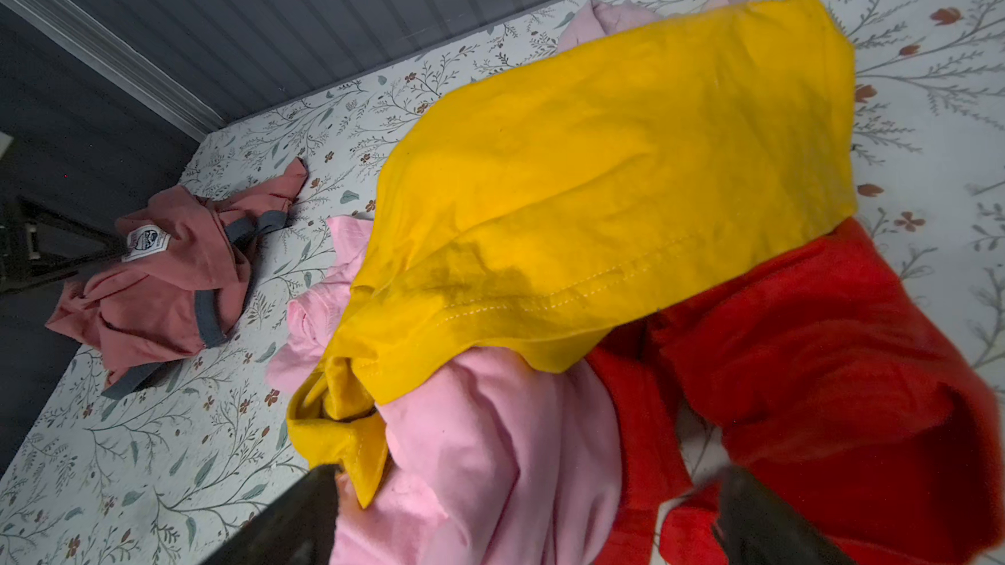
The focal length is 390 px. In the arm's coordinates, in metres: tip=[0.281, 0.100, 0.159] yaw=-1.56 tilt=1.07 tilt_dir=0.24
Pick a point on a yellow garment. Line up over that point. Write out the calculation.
Yellow garment: at (608, 177)
Going straight down, the gripper lands at: (598, 499)
Offset right in the image ≈ 0.028 m
Offset up in the image ≈ 0.109 m
Image right, in the arm's axes = (cos(yaw), sin(yaw)) = (cos(-1.56), sin(-1.56)) = (0.011, -1.000)
Image up, in the arm's axes = (-sin(yaw), cos(yaw)) = (1.000, 0.011)
Move = offset right × image right + offset up × image up = 0.028 × (0.011, -1.000) + 0.109 × (1.000, 0.011) = (0.109, -0.027) m
Goal = tip + move = (0.281, 0.100) + (0.109, -0.027) = (0.390, 0.073) m
Length of the move = √(0.109² + (-0.027)²) = 0.112 m
Lined up already (within 0.02 m)? 0.112 ≥ 0.02, so no
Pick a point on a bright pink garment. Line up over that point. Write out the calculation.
Bright pink garment: at (314, 310)
Going straight down, the gripper lands at: (598, 499)
Offset right in the image ≈ -0.242 m
Offset up in the image ≈ 0.141 m
Image right, in the arm's axes = (cos(yaw), sin(yaw)) = (cos(-1.56), sin(-1.56)) = (0.011, -1.000)
Image up, in the arm's axes = (-sin(yaw), cos(yaw)) = (1.000, 0.011)
Move = offset right × image right + offset up × image up = -0.242 × (0.011, -1.000) + 0.141 × (1.000, 0.011) = (0.138, 0.244) m
Goal = tip + move = (0.281, 0.100) + (0.138, 0.244) = (0.419, 0.344) m
Length of the move = √(0.138² + 0.244²) = 0.280 m
Lined up already (within 0.02 m)? 0.280 ≥ 0.02, so no
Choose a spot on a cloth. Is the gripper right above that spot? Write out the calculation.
Cloth: at (806, 358)
Going straight down, the gripper lands at: (598, 499)
Offset right in the image ≈ 0.082 m
Offset up in the image ≈ 0.037 m
Image right, in the arm's axes = (cos(yaw), sin(yaw)) = (cos(-1.56), sin(-1.56)) = (0.011, -1.000)
Image up, in the arm's axes = (-sin(yaw), cos(yaw)) = (1.000, 0.011)
Move = offset right × image right + offset up × image up = 0.082 × (0.011, -1.000) + 0.037 × (1.000, 0.011) = (0.038, -0.082) m
Goal = tip + move = (0.281, 0.100) + (0.038, -0.082) = (0.319, 0.018) m
Length of the move = √(0.038² + (-0.082)²) = 0.090 m
Lined up (within 0.02 m)? 0.090 ≥ 0.02, so no
